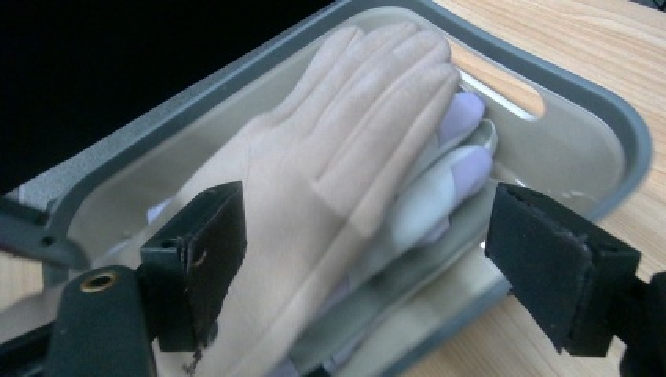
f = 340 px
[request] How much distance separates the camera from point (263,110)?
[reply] 24.5cm.
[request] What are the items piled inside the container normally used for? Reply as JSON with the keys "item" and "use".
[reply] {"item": "gloves", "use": "covering and protecting the hands"}
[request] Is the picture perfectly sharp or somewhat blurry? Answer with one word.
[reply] Blurry
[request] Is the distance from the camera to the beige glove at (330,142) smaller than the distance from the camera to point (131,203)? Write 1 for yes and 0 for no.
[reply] 1
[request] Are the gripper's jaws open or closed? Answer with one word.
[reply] Open
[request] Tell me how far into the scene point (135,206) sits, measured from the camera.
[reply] The camera is 23.6cm from point (135,206).
